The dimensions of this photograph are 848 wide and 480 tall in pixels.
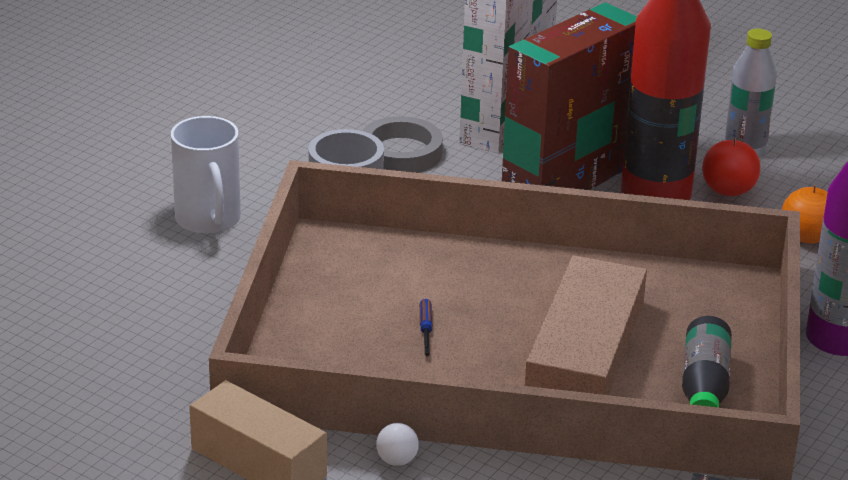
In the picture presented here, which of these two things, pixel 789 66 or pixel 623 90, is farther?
pixel 789 66

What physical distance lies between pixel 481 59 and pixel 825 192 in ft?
1.48

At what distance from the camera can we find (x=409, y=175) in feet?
7.86

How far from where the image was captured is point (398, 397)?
6.810 feet

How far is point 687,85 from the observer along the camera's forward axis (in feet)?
7.85

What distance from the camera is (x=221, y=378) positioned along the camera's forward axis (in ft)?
6.88

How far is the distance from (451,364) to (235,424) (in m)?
0.29

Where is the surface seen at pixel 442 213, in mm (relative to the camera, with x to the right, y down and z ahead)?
(22, -31, 2409)

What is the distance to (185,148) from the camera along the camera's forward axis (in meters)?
2.36

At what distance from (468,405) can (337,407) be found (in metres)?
0.14

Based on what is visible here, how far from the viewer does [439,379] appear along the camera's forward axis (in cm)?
206.6

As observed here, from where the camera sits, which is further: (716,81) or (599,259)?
(716,81)

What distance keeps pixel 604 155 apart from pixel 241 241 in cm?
46.2

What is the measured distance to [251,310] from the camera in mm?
2214

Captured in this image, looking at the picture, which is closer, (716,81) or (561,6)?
(716,81)

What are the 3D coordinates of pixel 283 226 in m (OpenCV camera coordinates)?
(-0.162, -0.016, 2.350)

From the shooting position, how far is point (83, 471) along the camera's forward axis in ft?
6.72

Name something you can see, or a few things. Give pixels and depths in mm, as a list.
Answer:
- ball [397,444]: 2040 mm
- box [569,101]: 2408 mm
